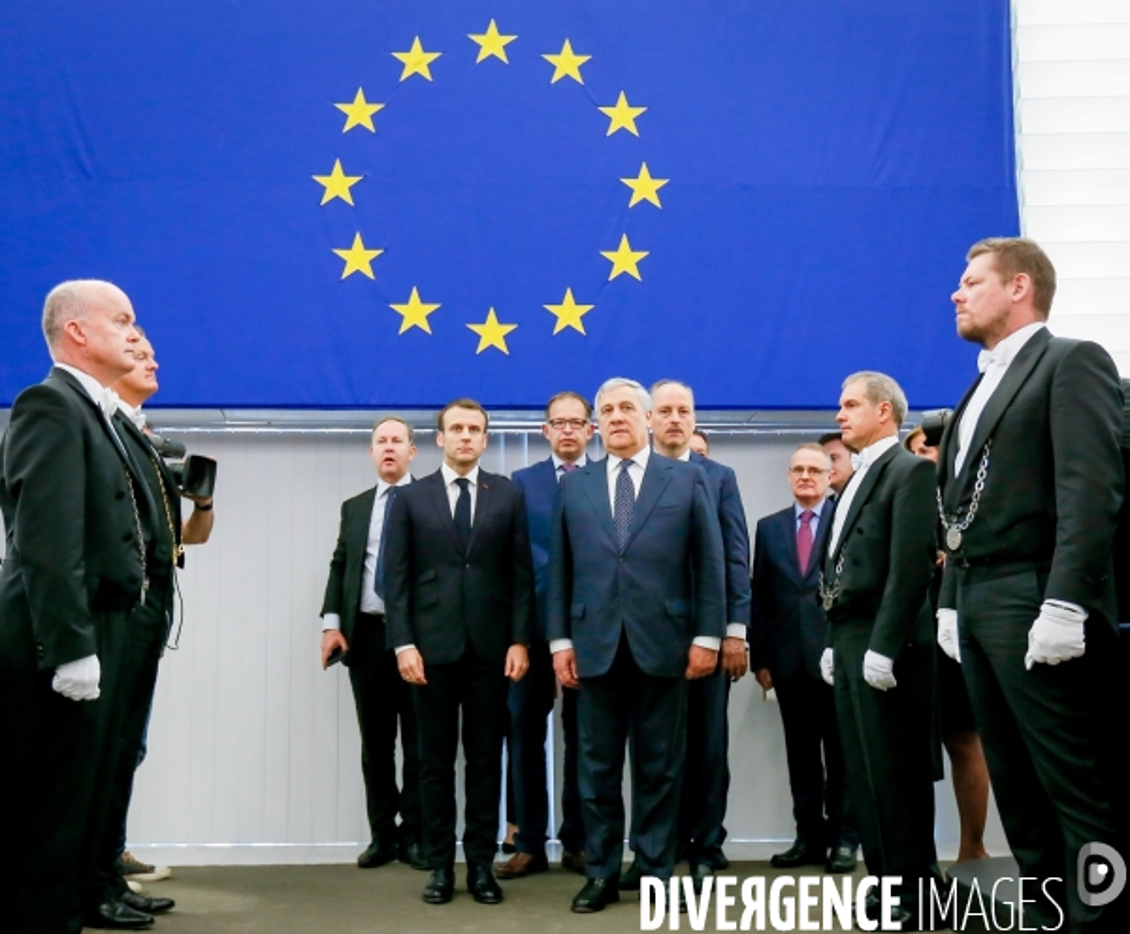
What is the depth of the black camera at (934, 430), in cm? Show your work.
Edge pixels: (941, 409), (929, 446)
True span ≈ 11.1 cm
Apparent span = √((941 − 929)² + (446 − 409)²) = 39 px
Focal length ≈ 1230 px
Distance from the camera = focal length × true span / apparent span = 1230 × 11.1 / 39 = 350.1 cm
